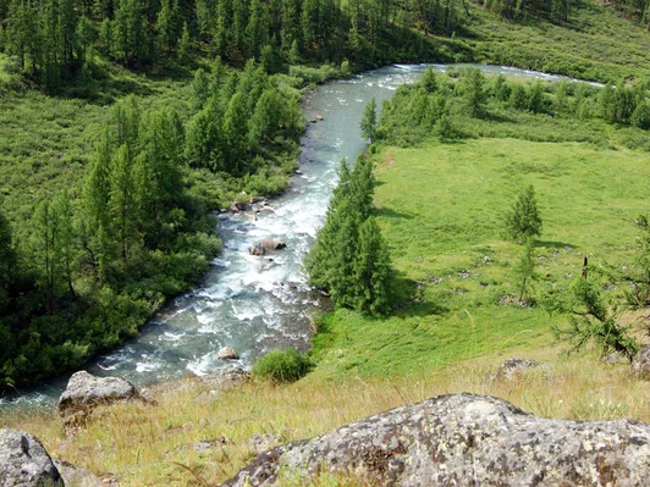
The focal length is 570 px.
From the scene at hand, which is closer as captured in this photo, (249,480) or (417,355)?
(249,480)

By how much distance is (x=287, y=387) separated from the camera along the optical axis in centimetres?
1675

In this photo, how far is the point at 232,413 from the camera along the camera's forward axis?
11.5m

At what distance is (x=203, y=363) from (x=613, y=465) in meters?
36.3

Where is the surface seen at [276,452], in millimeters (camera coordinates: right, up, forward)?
(-601, -2595, 7115)

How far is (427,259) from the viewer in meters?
54.5

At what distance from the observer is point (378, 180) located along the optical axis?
7346cm

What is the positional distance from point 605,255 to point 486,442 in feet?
183

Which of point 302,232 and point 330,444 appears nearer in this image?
point 330,444

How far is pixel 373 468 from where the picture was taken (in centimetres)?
646

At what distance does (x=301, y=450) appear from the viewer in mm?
6941

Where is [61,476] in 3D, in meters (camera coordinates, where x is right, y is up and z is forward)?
(-3.71, -3.29, 8.02)

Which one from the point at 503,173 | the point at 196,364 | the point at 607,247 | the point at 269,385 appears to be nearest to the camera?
the point at 269,385

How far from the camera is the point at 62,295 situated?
44.4 m

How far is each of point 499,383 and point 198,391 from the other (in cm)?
917

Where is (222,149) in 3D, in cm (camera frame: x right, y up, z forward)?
(-1272, 1172, 7120)

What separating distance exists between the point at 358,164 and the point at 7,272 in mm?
34234

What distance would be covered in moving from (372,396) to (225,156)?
209 feet

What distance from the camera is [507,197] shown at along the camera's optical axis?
70.1m

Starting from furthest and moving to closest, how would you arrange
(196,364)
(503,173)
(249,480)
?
1. (503,173)
2. (196,364)
3. (249,480)

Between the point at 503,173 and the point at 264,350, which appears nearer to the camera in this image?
the point at 264,350

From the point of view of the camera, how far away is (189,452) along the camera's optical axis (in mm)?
8813

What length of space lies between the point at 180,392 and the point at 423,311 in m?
31.4
